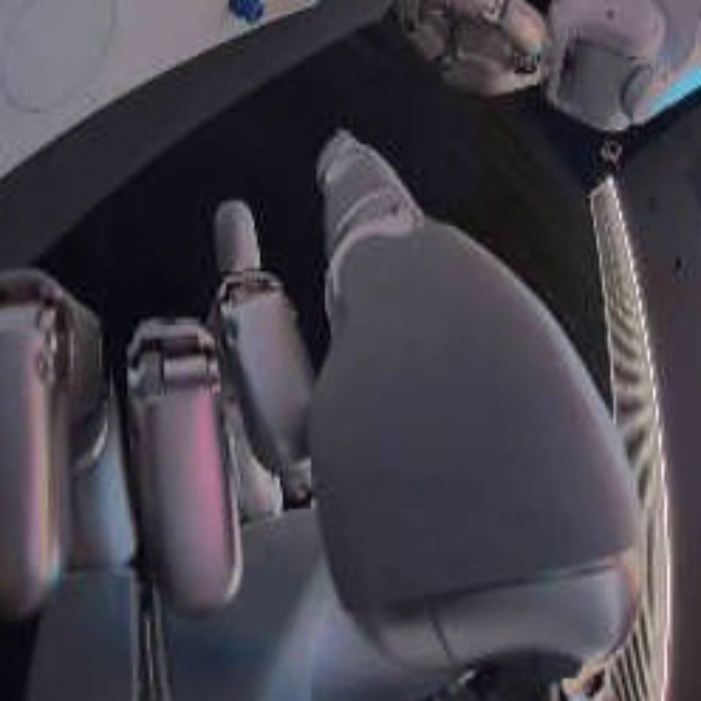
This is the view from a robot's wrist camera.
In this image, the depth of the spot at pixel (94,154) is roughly 21.7 cm.
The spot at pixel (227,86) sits 33.6 cm from the camera.
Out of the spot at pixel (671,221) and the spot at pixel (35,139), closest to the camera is the spot at pixel (35,139).
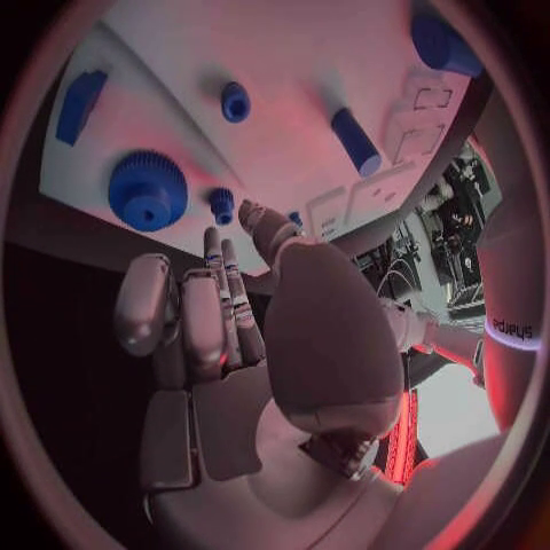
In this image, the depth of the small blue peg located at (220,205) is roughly 11.6 cm.
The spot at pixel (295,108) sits 7.0 cm from the camera.
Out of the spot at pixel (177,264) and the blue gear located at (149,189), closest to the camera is the blue gear located at (149,189).
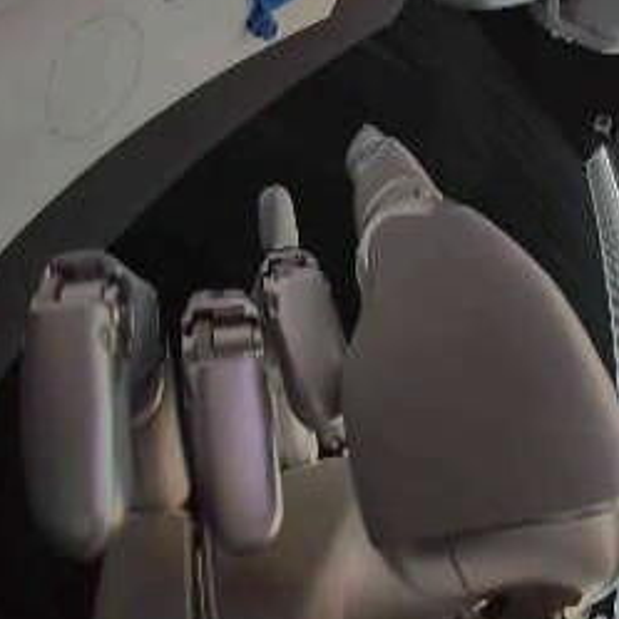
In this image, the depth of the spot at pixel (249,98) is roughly 35.5 cm.
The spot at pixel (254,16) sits 22.5 cm from the camera.
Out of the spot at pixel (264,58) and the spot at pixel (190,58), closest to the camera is the spot at pixel (190,58).
